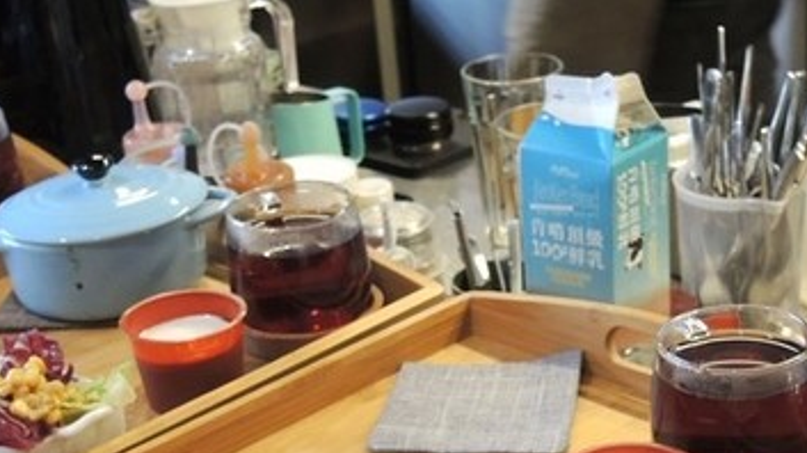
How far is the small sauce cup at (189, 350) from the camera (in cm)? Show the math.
Endpoints: (130, 349), (245, 310)
Real span ≈ 6.8 cm
Span in pixels = √((245 − 130)² + (349 − 310)²) = 121 px
Focal length ≈ 1570 px
Depth = focal length × real span / span in pixels = 1570 × 6.8 / 121 = 88.2 cm
